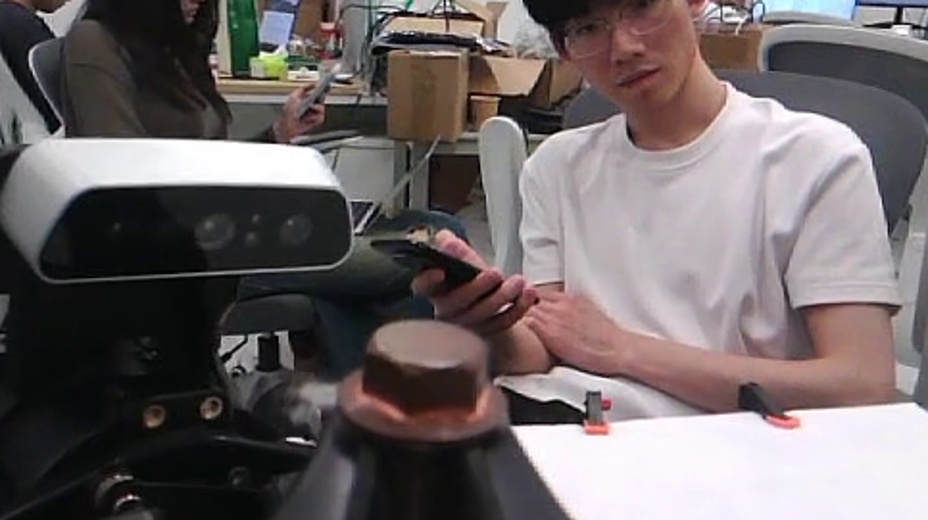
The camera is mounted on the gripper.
In this picture, how far from the camera is the cardboard box near (429,81) (m)? 2.02m.
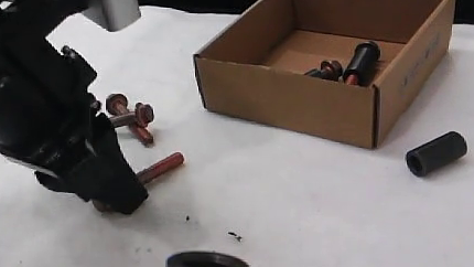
In this picture, how far from the camera is the cardboard box near (306,23) (m)? 0.52m.
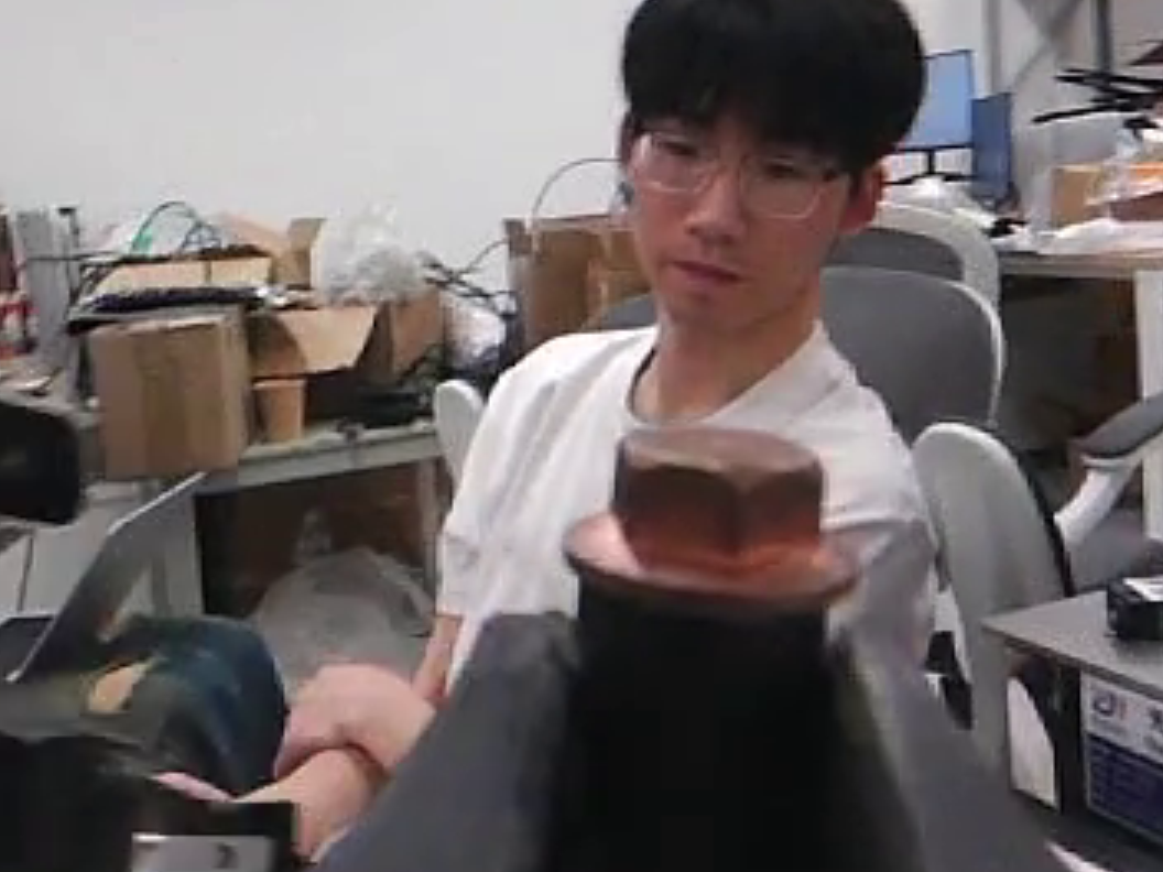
In this picture, how far from the camera is the box near (173,374) (m)? 2.13m.
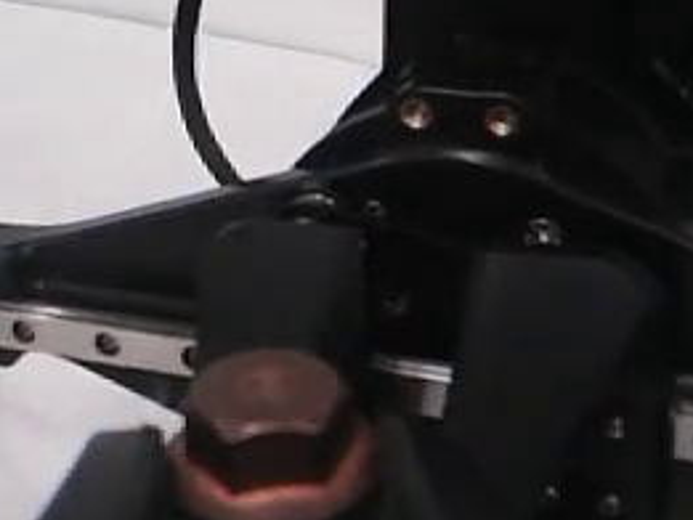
In this picture, how far from the camera is the bolt near (266,412) (m)? 0.11m.
